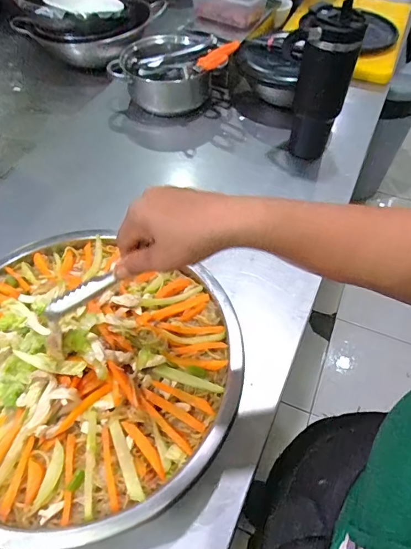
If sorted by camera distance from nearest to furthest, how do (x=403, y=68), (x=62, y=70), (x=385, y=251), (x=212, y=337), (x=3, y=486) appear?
(x=385, y=251) < (x=3, y=486) < (x=212, y=337) < (x=62, y=70) < (x=403, y=68)

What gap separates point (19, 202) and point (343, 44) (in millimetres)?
625

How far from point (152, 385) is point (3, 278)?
255 mm

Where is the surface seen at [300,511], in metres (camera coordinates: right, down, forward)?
(0.082, 0.203, 0.343)

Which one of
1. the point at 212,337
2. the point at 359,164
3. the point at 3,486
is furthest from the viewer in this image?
the point at 359,164

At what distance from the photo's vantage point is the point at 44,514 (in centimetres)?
37.7

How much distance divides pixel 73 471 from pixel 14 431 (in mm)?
75

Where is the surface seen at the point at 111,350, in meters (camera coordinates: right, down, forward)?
(-0.103, 0.082, 0.436)

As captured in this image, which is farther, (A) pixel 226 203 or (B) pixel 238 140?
(B) pixel 238 140

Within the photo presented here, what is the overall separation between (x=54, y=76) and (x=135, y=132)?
1.585ft

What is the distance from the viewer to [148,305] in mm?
487

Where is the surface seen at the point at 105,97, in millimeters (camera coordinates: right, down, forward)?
(-217, -384, 868)

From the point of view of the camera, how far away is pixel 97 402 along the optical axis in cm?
41.4

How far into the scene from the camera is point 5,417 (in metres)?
0.415

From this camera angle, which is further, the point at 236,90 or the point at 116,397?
the point at 236,90

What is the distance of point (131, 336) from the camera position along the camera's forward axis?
0.452 metres

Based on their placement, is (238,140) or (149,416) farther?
(238,140)

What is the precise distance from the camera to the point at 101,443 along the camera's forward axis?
1.321ft

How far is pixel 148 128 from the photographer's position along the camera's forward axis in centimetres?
87.7

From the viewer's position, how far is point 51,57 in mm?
1099

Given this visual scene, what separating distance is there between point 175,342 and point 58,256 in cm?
22.4

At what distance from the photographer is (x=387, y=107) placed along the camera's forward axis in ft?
5.030

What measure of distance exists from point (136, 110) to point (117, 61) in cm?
10.4
